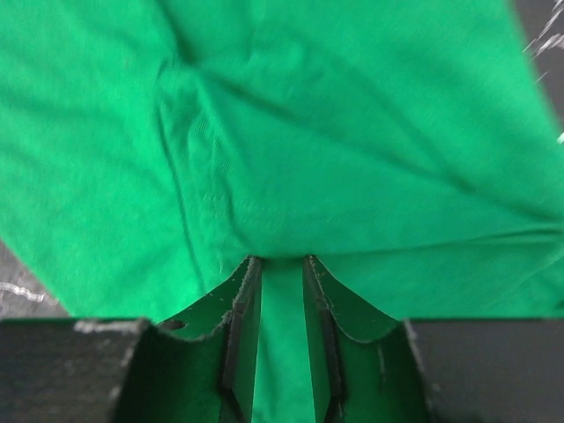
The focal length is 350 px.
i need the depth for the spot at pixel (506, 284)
0.167 meters
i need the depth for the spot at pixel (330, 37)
0.141 meters
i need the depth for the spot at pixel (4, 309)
0.156 meters
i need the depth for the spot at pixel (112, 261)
0.153 meters
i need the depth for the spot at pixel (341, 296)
0.096 meters
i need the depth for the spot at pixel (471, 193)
0.159 meters
